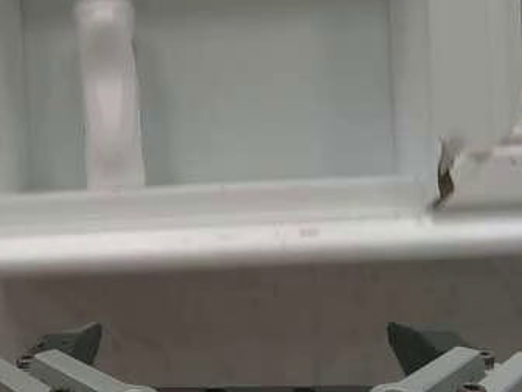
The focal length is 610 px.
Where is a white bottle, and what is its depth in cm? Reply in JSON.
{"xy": [103, 10], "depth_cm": 37.6}
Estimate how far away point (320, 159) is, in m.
0.450
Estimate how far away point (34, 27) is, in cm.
44.2
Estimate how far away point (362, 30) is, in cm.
44.5
